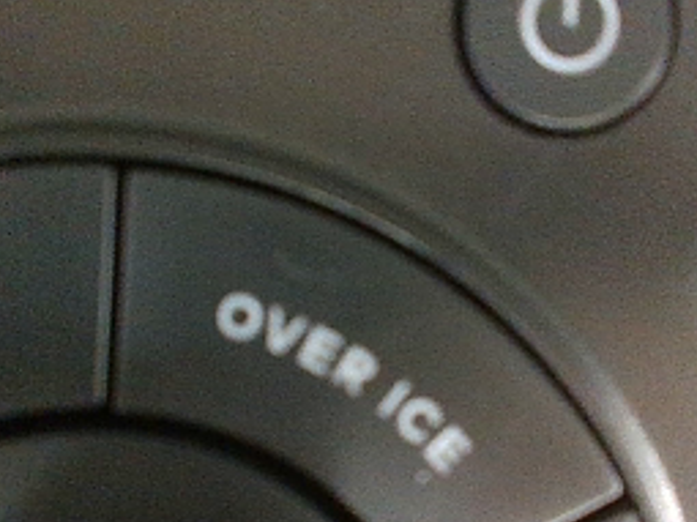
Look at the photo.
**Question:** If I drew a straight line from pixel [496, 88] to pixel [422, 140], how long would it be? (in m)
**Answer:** 0.005 metres

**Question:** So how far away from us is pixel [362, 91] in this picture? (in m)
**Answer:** 0.046 metres

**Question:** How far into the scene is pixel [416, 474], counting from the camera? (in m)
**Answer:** 0.045 metres

